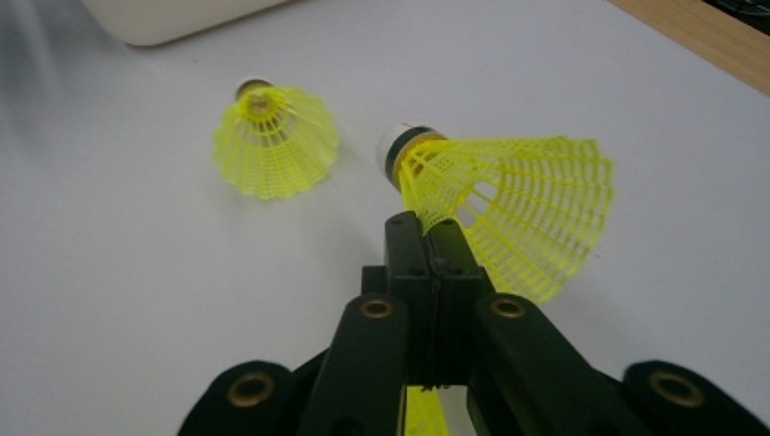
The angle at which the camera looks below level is 61 degrees.
